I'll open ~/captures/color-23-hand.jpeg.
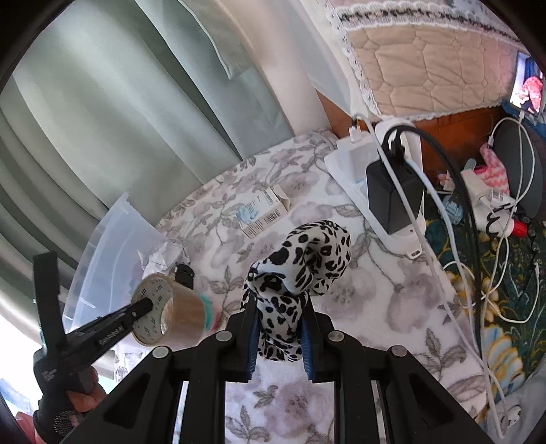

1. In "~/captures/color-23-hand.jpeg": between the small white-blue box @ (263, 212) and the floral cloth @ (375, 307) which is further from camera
The small white-blue box
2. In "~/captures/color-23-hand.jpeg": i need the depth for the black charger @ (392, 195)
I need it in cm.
About 14.2 cm
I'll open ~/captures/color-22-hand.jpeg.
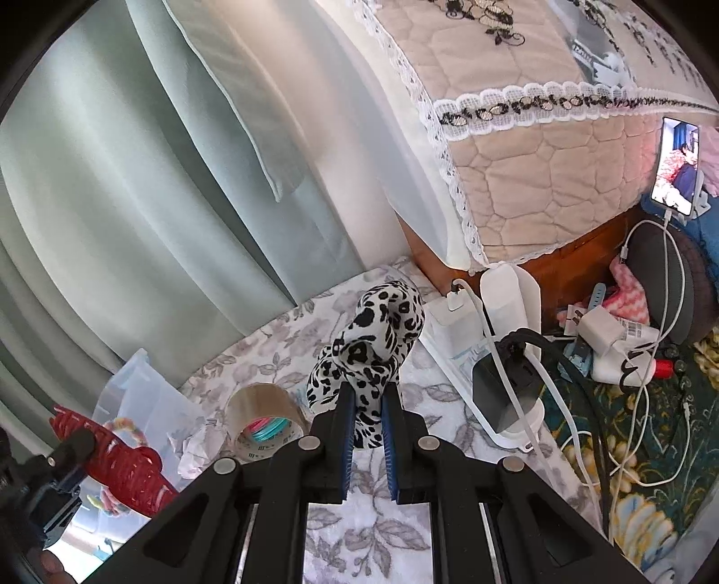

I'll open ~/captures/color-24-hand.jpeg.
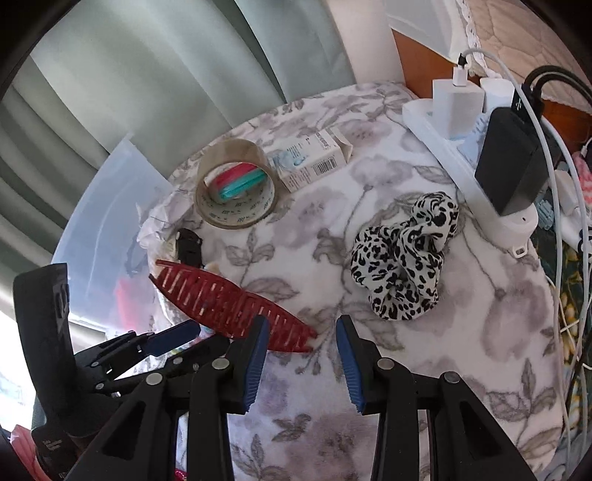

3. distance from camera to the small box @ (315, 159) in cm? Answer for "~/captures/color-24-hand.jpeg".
About 21.0 cm
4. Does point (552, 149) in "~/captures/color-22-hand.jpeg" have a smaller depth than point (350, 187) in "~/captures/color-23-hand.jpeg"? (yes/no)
Yes
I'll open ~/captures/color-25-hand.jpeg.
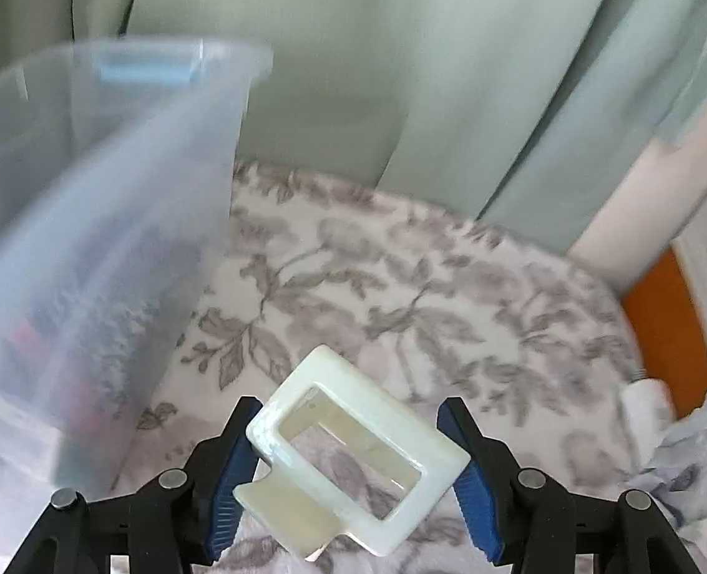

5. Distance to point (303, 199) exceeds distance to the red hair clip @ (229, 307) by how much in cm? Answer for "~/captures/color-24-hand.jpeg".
About 7.4 cm
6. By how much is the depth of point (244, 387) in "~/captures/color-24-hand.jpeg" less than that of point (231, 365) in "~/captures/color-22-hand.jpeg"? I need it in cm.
39.7 cm
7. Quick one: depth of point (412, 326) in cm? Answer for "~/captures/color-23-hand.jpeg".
About 15.2 cm
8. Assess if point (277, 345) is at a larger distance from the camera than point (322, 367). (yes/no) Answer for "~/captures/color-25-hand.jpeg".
Yes
